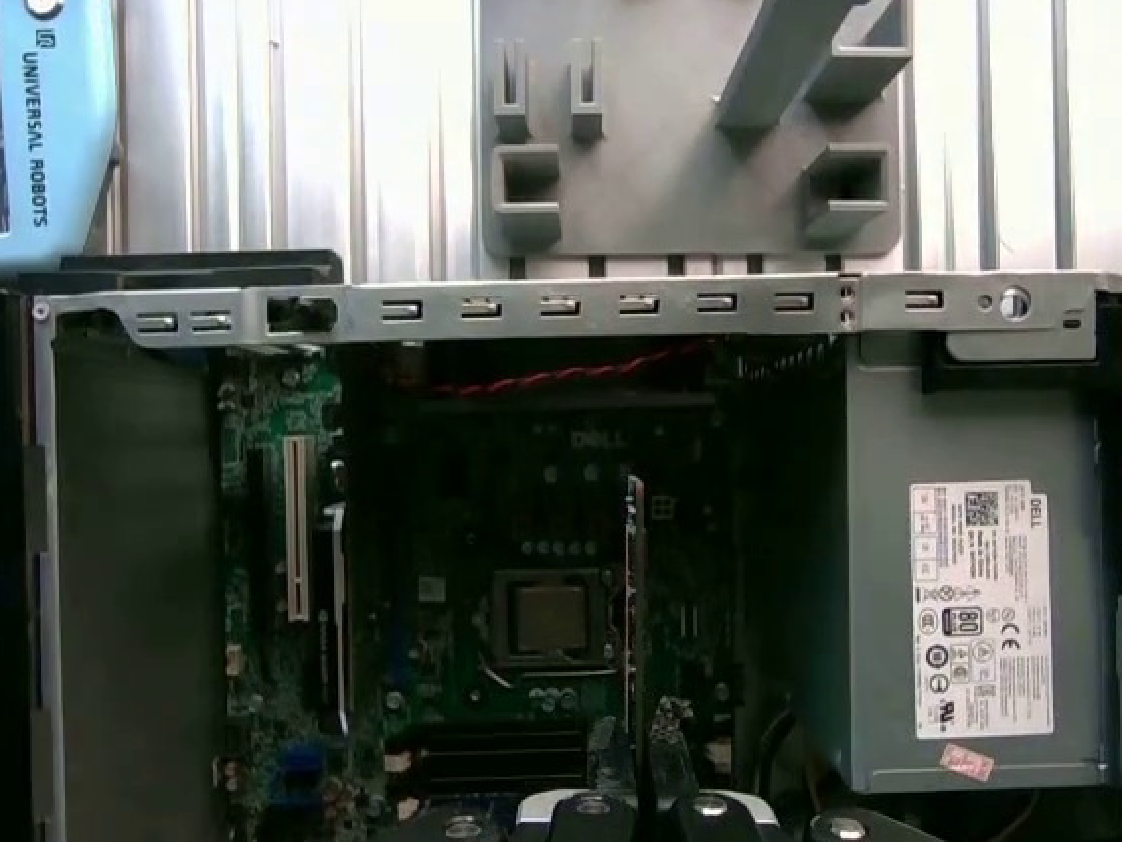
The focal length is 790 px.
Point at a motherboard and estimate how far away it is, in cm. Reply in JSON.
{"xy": [552, 439], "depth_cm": 37.4}
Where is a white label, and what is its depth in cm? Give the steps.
Pixel: (982, 599)
Opposite edges: (978, 483), (984, 736)
Size in pixels = sqrt((984 - 978)**2 + (736 - 483)**2) = 253 px
Physical size ~ 7.7 cm
Distance from the camera = focal length * physical size / size in pixels = 790 * 7.7 / 253 = 24.0 cm
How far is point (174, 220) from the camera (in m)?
0.386
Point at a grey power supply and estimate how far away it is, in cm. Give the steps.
Pixel: (964, 554)
Opposite edges: (944, 392), (944, 787)
Size in pixels = 787 - 392 = 395 px
Physical size ~ 12.0 cm
Distance from the camera = focal length * physical size / size in pixels = 790 * 12.0 / 395 = 24.0 cm
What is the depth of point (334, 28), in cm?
38.7
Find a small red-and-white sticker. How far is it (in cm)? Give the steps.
Pixel: (968, 761)
Opposite edges: (942, 754), (992, 772)
Size in pixels = sqrt((992 - 942)**2 + (772 - 754)**2) = 53 px
Physical size ~ 1.6 cm
Distance from the camera = focal length * physical size / size in pixels = 790 * 1.6 / 53 = 23.8 cm
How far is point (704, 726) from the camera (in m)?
0.374
